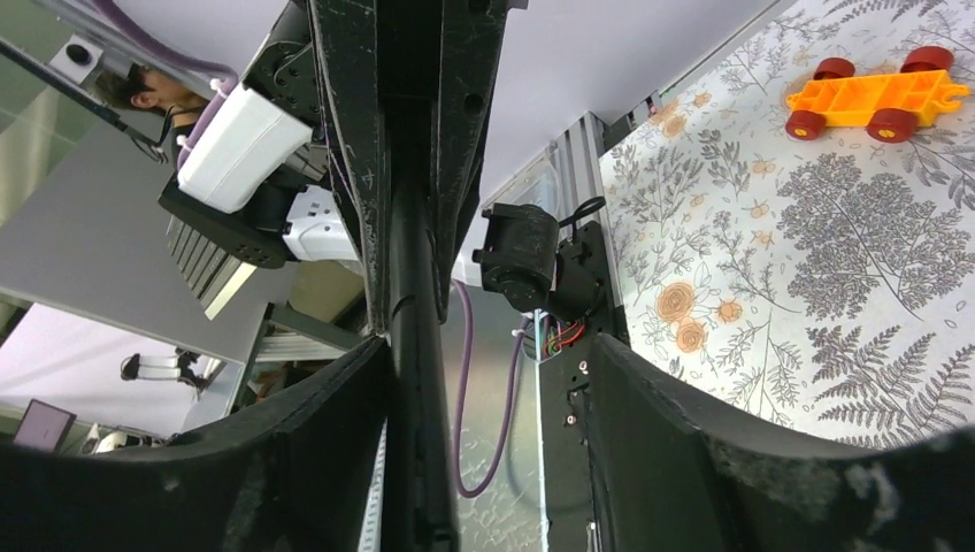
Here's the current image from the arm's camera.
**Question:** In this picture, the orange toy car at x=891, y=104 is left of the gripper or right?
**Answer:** Confirmed: right.

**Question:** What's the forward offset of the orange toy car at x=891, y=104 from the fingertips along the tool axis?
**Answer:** Estimated 24.2 centimeters.

